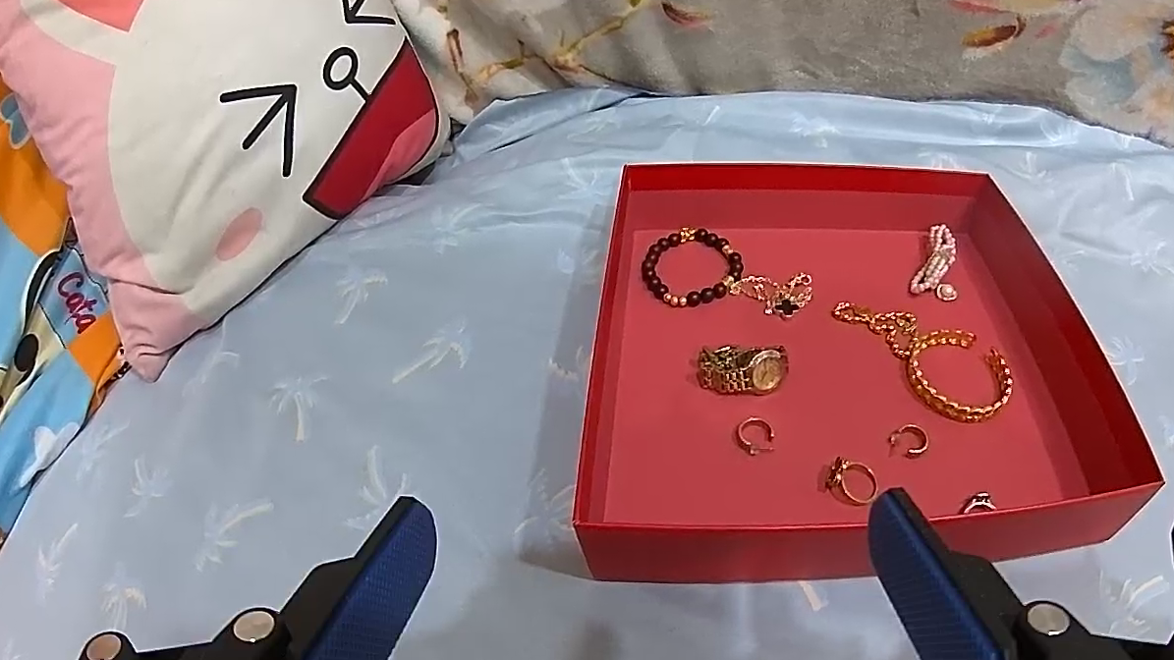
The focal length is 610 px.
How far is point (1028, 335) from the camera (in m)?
0.30
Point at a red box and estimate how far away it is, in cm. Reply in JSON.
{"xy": [671, 504], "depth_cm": 24.9}
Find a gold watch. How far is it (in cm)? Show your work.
Position in the image: (731, 370)
Endpoints: (697, 368), (787, 370)
Size in the image = √((787 - 697)² + (370 - 368)²) = 90 px
Physical size ≈ 4.3 cm
Distance from the camera = focal length · physical size / size in the image = 610 · 4.3 / 90 = 29.1 cm
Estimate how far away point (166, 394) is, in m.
0.30
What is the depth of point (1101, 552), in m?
0.21
